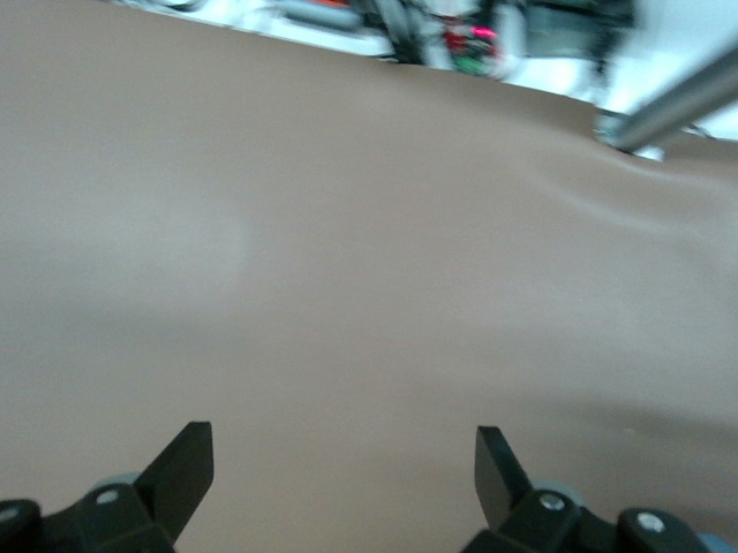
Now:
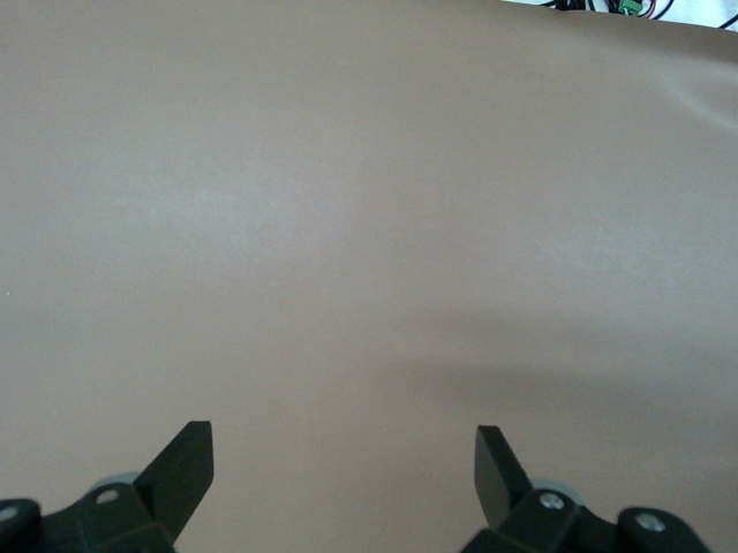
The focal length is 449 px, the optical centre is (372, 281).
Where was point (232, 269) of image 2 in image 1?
out of view
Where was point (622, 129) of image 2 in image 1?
[462, 199]
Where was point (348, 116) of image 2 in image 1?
[149, 164]
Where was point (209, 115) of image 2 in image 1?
out of view
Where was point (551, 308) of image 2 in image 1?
[369, 401]
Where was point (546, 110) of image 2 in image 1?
[375, 171]
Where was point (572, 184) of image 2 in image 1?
[401, 258]
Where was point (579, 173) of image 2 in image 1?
[410, 245]
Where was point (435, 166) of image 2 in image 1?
[243, 226]
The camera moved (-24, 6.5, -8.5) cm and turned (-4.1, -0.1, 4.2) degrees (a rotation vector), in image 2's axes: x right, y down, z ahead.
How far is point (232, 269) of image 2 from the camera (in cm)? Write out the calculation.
Same point in image 1: out of view, so can't triangulate
Depth ≈ 60.9 cm
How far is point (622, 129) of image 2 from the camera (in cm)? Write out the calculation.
Same point in image 1: (462, 199)
Lens distortion: small
Without the rotation = (462, 199) rotated by (4.1, 0.1, -4.2) degrees = (457, 159)
Shift in x = 457 - 622 = -165 px
Pixels from centre = 457 - 372 = 85 px
Depth = (focal length * move right - pixels from centre * move ahead) / shift = (449 * (-24) - 85 * (-8.5)) / (-165) = (-10776 - (-722.5)) / (-165) = -10053.5 / (-165) = 60.9 cm
